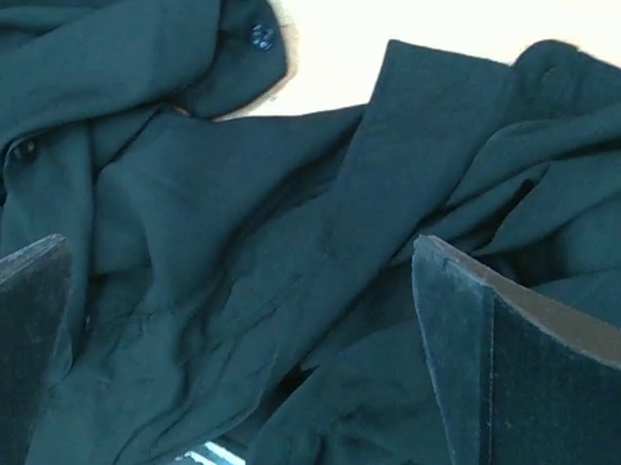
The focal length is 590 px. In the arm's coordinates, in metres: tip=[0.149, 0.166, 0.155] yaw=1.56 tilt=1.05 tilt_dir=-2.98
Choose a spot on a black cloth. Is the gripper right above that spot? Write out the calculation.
Black cloth: pixel (239, 223)
Going straight down, the gripper lands at: (314, 259)
Error right in the picture ≈ -0.038 m
Error up in the picture ≈ 0.017 m
Picture right, in the arm's axes = (cos(yaw), sin(yaw)) = (cos(1.56), sin(1.56)) = (0.011, 1.000)
Picture up, in the arm's axes = (-sin(yaw), cos(yaw)) = (-1.000, 0.011)
Move = error right × picture right + error up × picture up = -0.038 × (0.011, 1.000) + 0.017 × (-1.000, 0.011) = (-0.017, -0.038) m
Goal = tip + move = (0.149, 0.166) + (-0.017, -0.038) = (0.132, 0.128) m
Distance to move = √((-0.017)² + (-0.038)²) = 0.042 m
Lined up (within 0.02 m)? 0.042 ≥ 0.02, so no
